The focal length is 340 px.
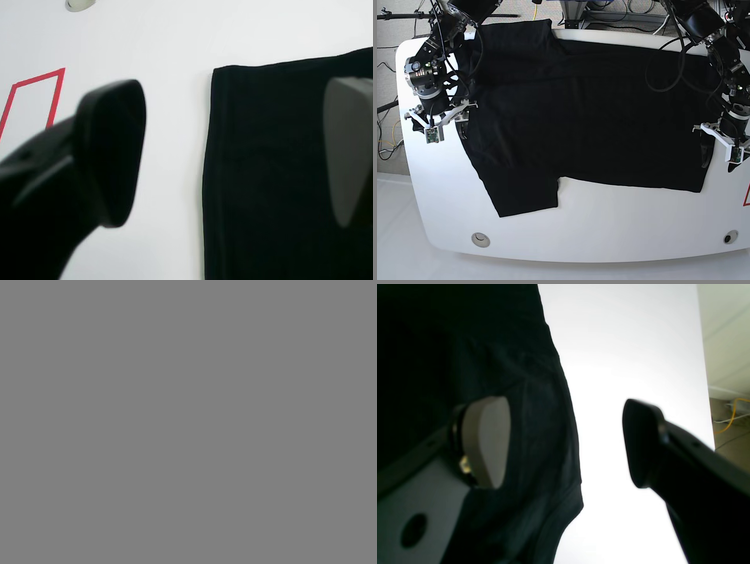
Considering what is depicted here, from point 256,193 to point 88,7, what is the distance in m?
0.400

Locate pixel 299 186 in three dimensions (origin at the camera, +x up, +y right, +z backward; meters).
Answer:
(-0.038, 0.091, -0.270)

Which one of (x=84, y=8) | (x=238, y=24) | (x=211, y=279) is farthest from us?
(x=84, y=8)

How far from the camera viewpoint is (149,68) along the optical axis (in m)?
0.409

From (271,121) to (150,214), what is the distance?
0.138 m

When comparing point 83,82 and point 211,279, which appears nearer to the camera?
point 211,279

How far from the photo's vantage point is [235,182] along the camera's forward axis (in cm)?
29.7

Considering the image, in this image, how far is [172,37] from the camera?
1.361 feet

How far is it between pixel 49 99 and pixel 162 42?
16.6 centimetres

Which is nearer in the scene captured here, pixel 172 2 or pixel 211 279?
pixel 211 279

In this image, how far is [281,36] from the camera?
339 millimetres

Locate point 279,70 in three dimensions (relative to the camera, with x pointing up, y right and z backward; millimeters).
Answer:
(68, 91, -324)

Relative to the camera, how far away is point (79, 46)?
49.1cm

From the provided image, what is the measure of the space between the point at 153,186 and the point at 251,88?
0.438 ft

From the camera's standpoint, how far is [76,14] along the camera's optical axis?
0.533 meters

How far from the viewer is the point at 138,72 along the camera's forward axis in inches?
16.37

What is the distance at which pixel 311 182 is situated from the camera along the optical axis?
266 mm

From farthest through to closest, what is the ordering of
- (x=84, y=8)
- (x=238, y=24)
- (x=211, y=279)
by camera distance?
1. (x=84, y=8)
2. (x=238, y=24)
3. (x=211, y=279)

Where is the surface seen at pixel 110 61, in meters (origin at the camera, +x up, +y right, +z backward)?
(0.098, -0.092, -0.448)

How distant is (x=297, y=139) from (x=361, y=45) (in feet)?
0.349

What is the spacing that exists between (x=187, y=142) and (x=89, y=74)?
0.626ft

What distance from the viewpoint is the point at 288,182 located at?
27.5 cm

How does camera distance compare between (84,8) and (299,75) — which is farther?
(84,8)
